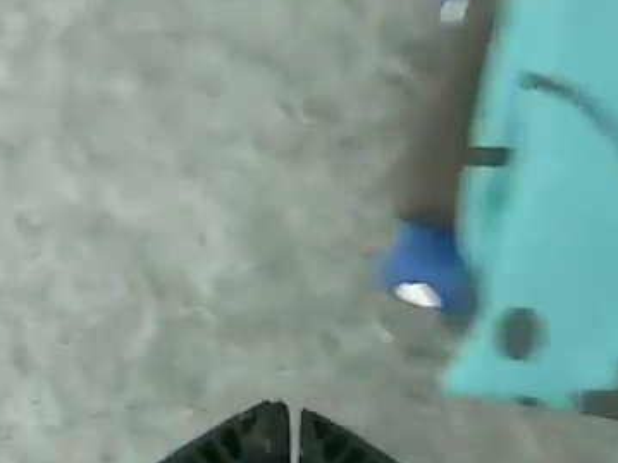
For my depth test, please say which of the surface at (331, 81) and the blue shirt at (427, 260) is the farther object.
the surface at (331, 81)

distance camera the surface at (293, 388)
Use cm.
23.6 centimeters

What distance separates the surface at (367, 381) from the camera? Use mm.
235 millimeters

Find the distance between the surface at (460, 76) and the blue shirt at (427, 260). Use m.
0.048 meters

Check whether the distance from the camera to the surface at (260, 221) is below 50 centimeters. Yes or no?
yes

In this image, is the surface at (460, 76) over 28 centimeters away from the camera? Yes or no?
no

